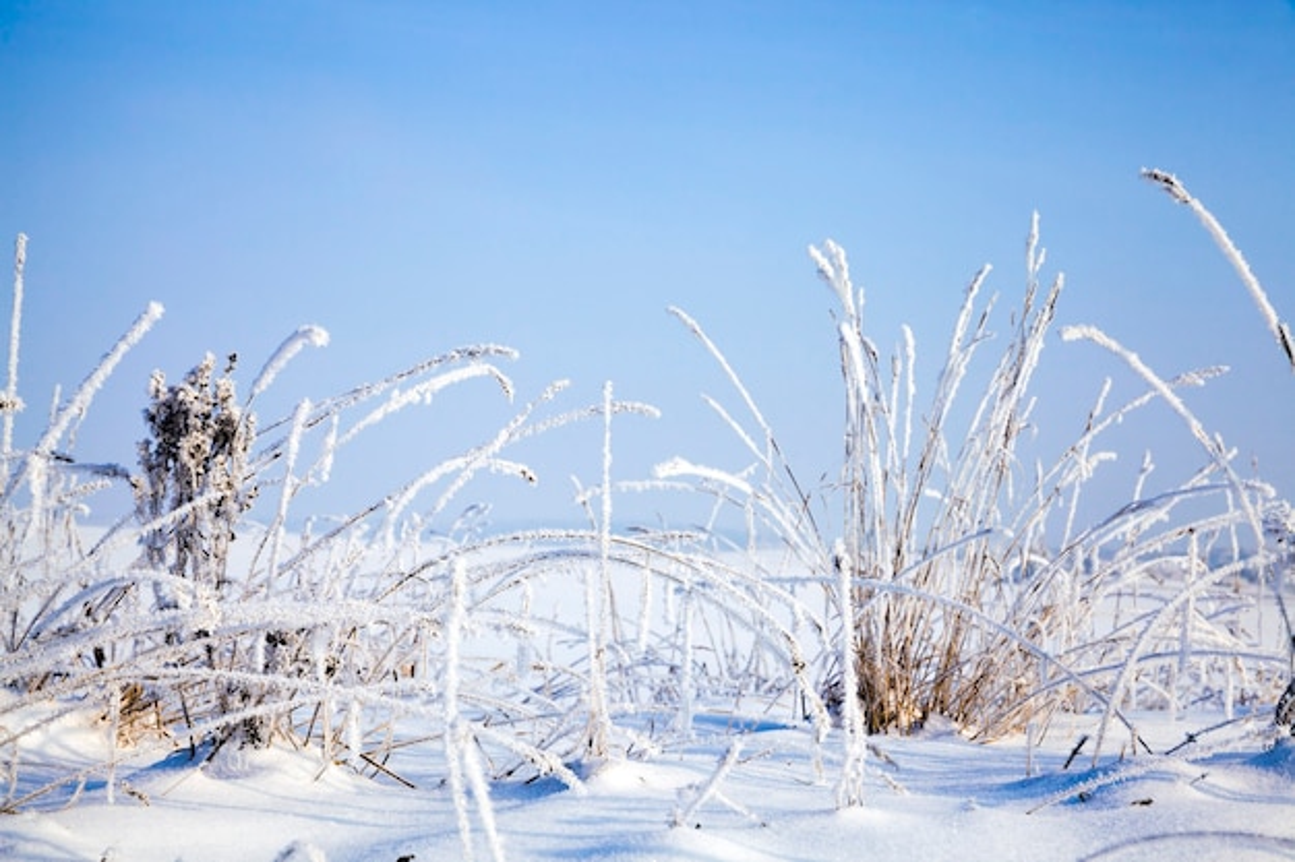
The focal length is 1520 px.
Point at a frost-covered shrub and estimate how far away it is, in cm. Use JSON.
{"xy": [193, 476], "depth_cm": 148.2}
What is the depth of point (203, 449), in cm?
148.6
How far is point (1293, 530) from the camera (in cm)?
142.5
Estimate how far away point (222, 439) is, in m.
1.508
